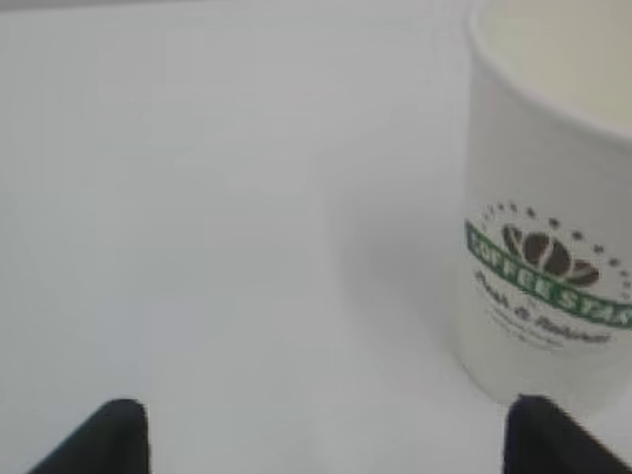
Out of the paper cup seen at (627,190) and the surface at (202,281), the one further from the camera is the surface at (202,281).
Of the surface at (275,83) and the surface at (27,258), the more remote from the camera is the surface at (275,83).
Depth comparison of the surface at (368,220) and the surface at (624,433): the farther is the surface at (368,220).
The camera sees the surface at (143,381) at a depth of 25.4 cm.
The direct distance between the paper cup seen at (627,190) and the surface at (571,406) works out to 9.3 cm.
